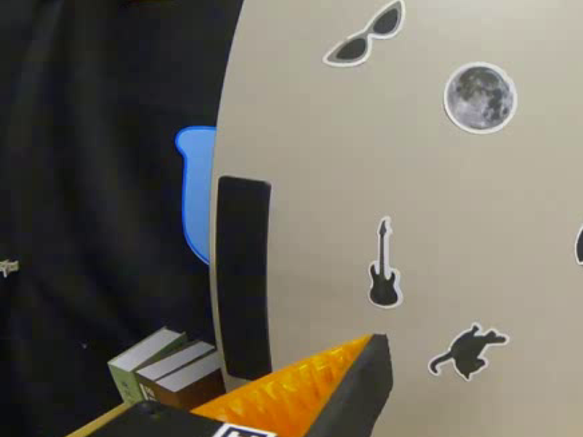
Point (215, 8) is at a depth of 65.7cm.
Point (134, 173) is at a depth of 73.1cm.
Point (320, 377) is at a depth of 12.7cm.
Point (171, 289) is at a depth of 73.9cm.
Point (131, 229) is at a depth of 74.4cm.
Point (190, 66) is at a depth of 67.7cm.
